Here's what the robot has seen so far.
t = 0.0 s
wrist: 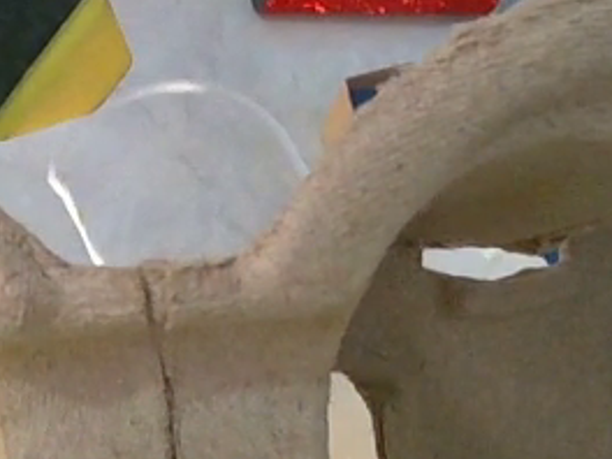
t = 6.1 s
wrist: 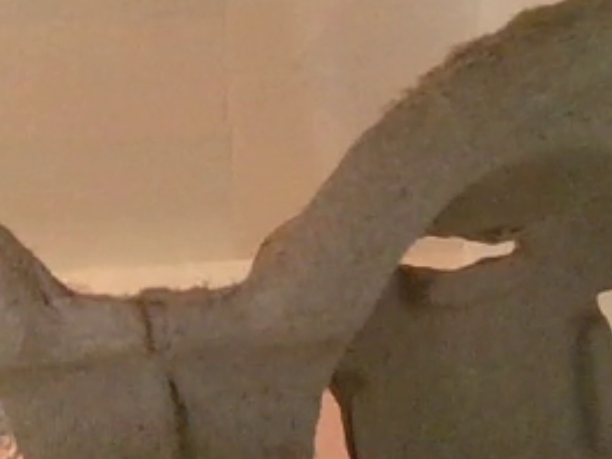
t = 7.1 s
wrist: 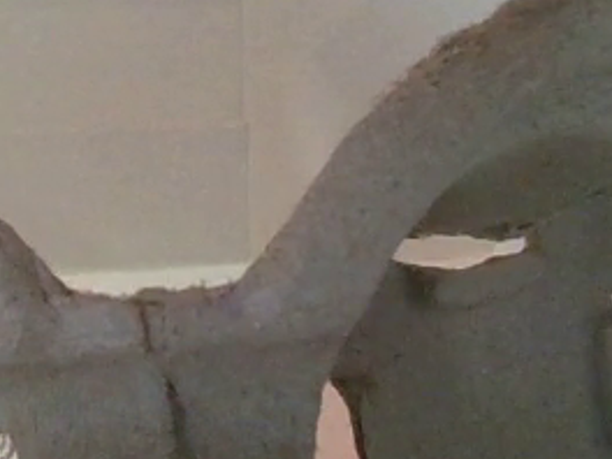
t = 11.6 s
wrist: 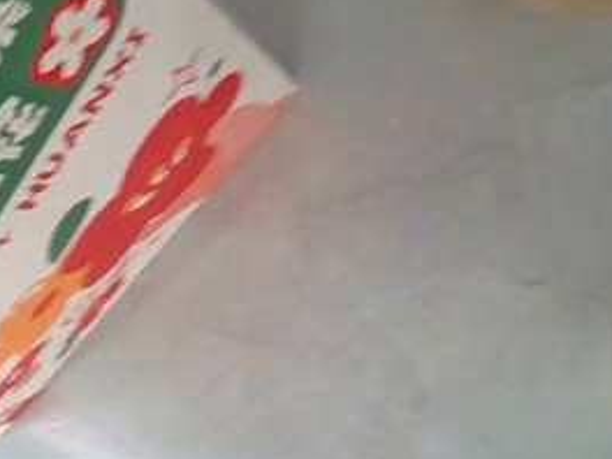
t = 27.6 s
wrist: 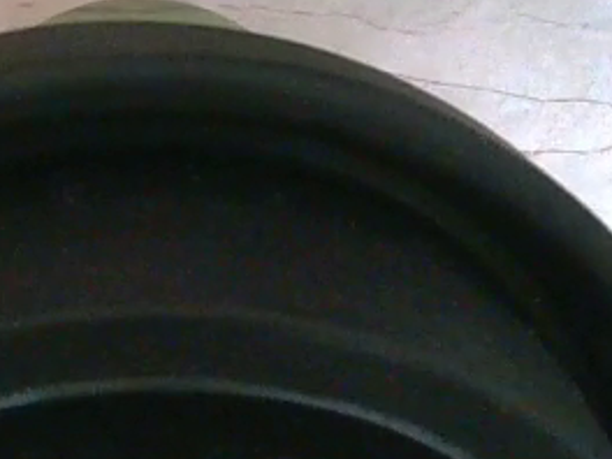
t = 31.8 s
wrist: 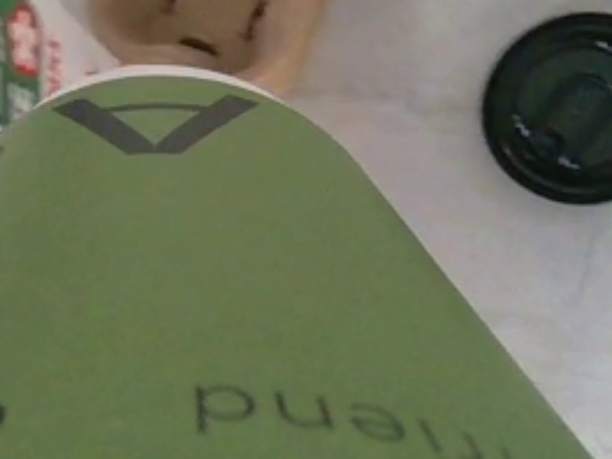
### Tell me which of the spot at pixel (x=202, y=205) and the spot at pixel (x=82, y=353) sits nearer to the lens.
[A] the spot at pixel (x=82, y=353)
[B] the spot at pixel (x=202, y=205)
A

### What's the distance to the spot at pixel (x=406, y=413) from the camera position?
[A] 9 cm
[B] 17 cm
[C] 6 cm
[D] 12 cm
C

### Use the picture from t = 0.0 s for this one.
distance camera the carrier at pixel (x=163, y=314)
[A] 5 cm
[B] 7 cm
B

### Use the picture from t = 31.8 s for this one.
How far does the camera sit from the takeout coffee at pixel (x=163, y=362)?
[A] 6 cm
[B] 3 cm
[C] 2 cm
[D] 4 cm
A

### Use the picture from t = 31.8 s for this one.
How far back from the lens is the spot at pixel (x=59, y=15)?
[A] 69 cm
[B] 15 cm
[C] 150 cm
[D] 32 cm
D

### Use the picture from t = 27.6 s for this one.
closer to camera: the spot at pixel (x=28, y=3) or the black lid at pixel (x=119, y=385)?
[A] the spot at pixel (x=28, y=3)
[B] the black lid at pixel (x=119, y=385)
B

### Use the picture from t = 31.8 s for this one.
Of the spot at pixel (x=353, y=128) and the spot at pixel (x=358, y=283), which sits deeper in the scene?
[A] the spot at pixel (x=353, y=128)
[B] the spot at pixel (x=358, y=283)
A

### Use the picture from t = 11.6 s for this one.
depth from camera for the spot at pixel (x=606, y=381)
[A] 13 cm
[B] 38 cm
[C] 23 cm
B

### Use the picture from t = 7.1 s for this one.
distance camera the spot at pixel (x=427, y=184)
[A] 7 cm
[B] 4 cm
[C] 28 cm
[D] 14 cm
A

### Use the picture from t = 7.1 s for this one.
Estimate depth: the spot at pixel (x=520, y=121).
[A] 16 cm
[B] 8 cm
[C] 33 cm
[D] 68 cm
B

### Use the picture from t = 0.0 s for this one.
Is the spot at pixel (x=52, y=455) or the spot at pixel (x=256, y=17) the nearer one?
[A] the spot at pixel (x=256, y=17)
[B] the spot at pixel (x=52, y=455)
B

